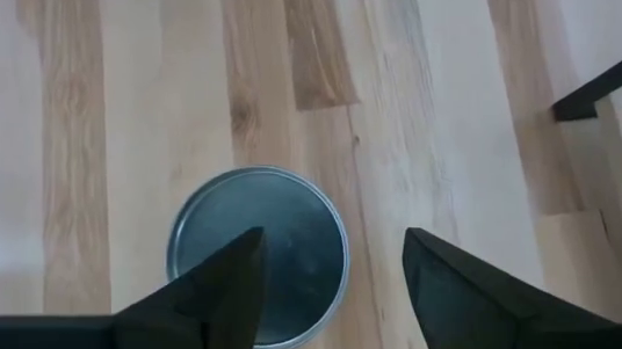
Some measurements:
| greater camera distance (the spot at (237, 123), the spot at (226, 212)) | the spot at (237, 123) |
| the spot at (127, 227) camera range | 9 in |
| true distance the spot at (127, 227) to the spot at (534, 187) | 10 in |
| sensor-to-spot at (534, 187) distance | 9 in |
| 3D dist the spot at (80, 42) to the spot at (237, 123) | 5 in |
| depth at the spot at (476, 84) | 9 in |
